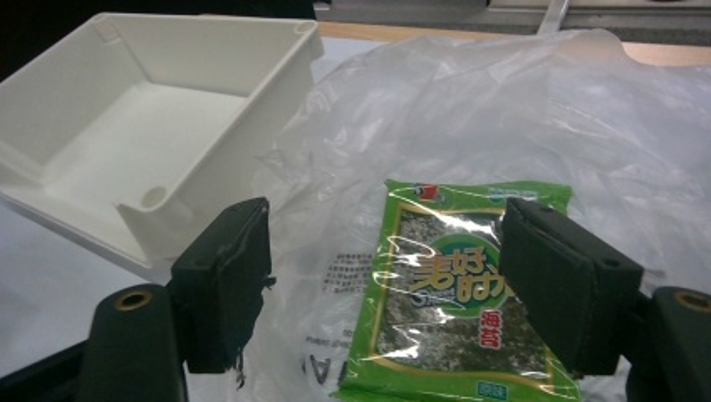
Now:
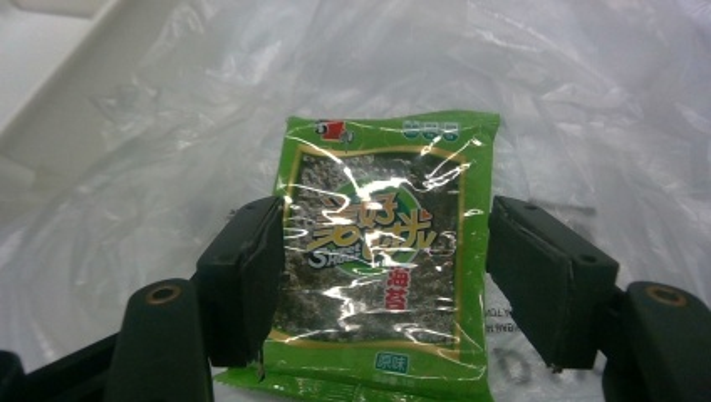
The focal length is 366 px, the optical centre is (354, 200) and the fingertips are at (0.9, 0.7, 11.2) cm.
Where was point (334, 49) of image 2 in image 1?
[433, 128]
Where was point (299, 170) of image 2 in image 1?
[399, 223]
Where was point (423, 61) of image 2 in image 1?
[503, 140]
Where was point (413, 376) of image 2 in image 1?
out of view
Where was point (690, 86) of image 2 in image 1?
out of view
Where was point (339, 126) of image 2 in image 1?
[433, 189]
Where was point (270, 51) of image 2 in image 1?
[374, 126]
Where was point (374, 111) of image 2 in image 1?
[456, 178]
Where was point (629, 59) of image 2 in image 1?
[686, 148]
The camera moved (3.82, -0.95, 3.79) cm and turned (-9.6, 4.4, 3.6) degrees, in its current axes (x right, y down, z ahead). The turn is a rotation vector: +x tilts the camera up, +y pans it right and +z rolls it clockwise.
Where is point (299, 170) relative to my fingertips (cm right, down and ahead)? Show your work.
Match in image 1: (399, 223)
Lens distortion: small
Corrected for the turn = (399, 223) rotated by (9.6, -4.4, -3.6) degrees = (370, 160)
Disparity in x = 370 - 299 = 71 px
Pixels from centre = 370 - 354 = 16 px
Depth = (focal length · move right - pixels from centre · move ahead) / disparity = (366 · 3.82 - 16 · 3.79) / 71 = (1398.12 - 60.64) / 71 = 1337.48 / 71 = 18.8 cm
Right of the camera = (x - centre x) · depth / focal length = (299 - 354) · 18.8 / 366 = -2.8 cm
Down from the camera = (y - centre y) · depth / focal length = (170 - 200) · 18.8 / 366 = -1.5 cm
Offset = (right, down, depth) - fingertips = (-2.8, -1.5, 18.8) - (0.9, 0.7, 11.2) = (-3.7, -2.2, 7.6) cm
Would closing now pinch that exact spot? no
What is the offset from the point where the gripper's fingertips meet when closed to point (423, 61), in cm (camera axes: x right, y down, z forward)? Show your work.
Match in image 1: (503, 140)
Lens distortion: small
Corrected for the turn = (503, 140) rotated by (9.6, -4.4, -3.6) degrees = (471, 69)
Disparity in x = 471 - 423 = 48 px
Pixels from centre = 471 - 354 = 117 px
Depth = (focal length · move right - pixels from centre · move ahead) / disparity = (366 · 3.82 - 117 · 3.79) / 48 = (1398.12 - 443.43) / 48 = 954.69 / 48 = 19.9 cm
Right of the camera = (x - centre x) · depth / focal length = (423 - 354) · 19.9 / 366 = 3.8 cm
Down from the camera = (y - centre y) · depth / focal length = (61 - 200) · 19.9 / 366 = -7.6 cm
Offset = (right, down, depth) - fingertips = (3.8, -7.6, 19.9) - (0.9, 0.7, 11.2) = (2.9, -8.3, 8.7) cm
Would closing now pinch that exact spot? no
